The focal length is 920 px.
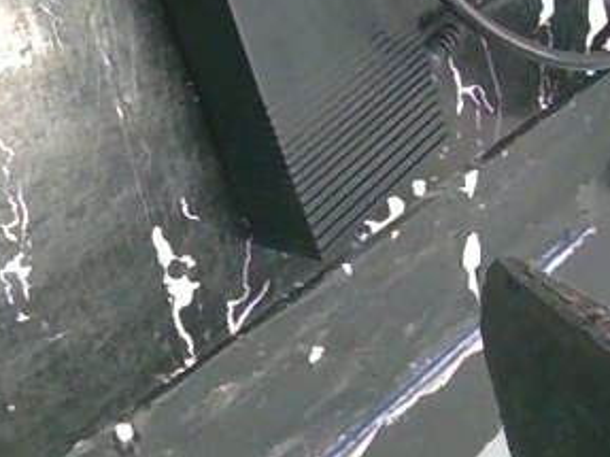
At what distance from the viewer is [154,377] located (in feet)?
0.85

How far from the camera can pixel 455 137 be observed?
1.136ft

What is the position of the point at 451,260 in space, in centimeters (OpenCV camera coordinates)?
(5.5, 1.2, 36.1)

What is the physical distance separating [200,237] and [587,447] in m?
0.16

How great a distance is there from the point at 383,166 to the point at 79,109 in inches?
3.70

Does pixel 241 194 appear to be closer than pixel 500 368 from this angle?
No

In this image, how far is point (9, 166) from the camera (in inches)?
8.35

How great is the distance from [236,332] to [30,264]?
0.08 m

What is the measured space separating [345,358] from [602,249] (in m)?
0.18

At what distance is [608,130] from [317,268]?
0.20 m

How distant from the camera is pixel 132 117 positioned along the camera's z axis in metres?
0.23

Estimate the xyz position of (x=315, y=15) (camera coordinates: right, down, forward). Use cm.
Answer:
(0.2, -5.6, 24.2)

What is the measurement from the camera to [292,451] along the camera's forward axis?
313 millimetres

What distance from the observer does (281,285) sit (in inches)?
11.48

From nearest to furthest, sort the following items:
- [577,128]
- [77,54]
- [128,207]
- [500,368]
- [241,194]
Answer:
[500,368] → [77,54] → [128,207] → [241,194] → [577,128]

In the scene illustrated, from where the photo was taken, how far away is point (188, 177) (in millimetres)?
253

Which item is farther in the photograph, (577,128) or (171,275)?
(577,128)

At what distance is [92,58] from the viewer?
0.730 feet

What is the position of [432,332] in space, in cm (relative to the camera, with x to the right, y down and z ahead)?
(4.8, 3.9, 36.1)

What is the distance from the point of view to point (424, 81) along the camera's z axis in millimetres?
281

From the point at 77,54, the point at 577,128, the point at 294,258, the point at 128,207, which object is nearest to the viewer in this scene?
the point at 77,54

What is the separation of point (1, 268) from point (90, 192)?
0.098ft

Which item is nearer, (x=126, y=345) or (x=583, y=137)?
(x=126, y=345)
